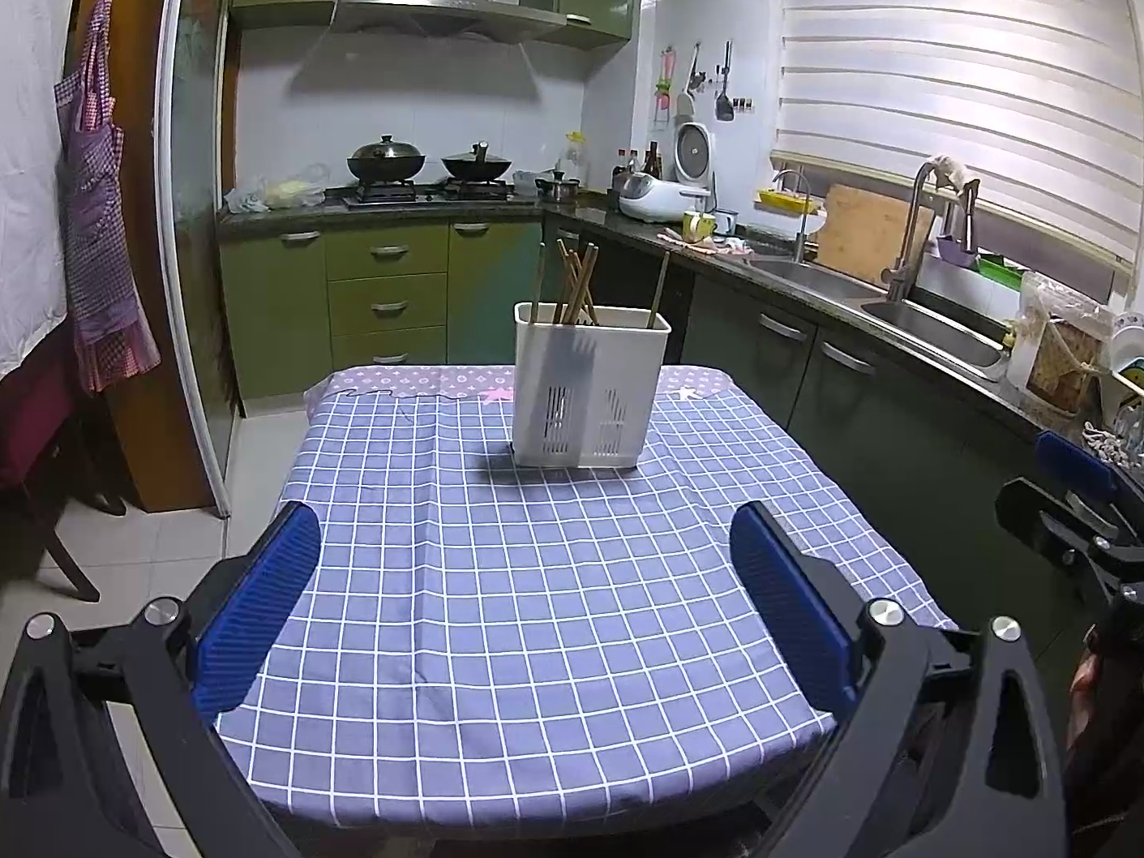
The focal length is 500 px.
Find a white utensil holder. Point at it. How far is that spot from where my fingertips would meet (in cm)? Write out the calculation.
Where the fingertips would meet: at (521, 499), depth: about 13.1 cm
White utensil holder: at (591, 398), depth: about 47.5 cm
Ahead = object depth - fingertip depth = 47.5 - 13.1 = 34.4 cm
Right of the fingertips: about 6.6 cm
Down from the fingertips: about -0.6 cm
Distance = sqrt(ahead^2 + right^2 + down^2) = sqrt(34.4^2 + 6.6^2 + (-0.6)^2) = 35.0 cm
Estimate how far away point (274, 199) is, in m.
1.700
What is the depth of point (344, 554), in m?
0.377
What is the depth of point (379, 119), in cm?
200.3
